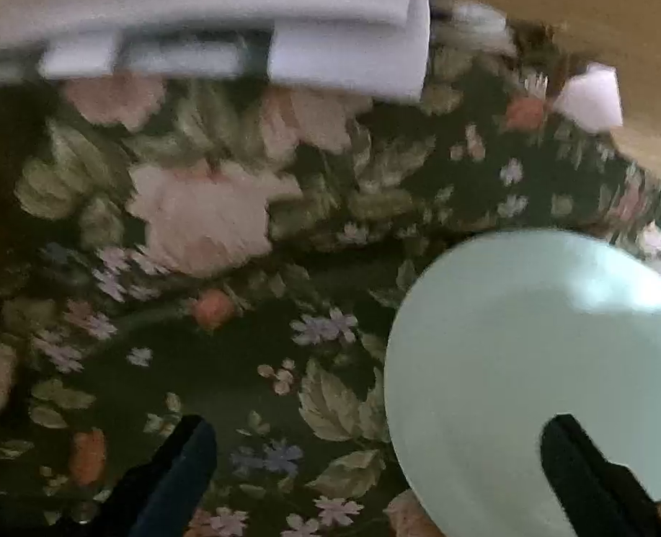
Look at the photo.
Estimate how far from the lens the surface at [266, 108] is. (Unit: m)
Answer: Around 0.135 m.
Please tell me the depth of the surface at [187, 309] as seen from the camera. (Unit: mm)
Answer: Looks like 191 mm.
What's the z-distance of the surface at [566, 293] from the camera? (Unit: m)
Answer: Somewhere near 0.209 m.
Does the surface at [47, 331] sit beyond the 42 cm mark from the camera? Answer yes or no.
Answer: no
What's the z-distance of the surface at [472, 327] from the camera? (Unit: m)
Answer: Looks like 0.191 m.
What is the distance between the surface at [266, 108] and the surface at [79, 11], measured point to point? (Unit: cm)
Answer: About 7.1 cm, straight-line.
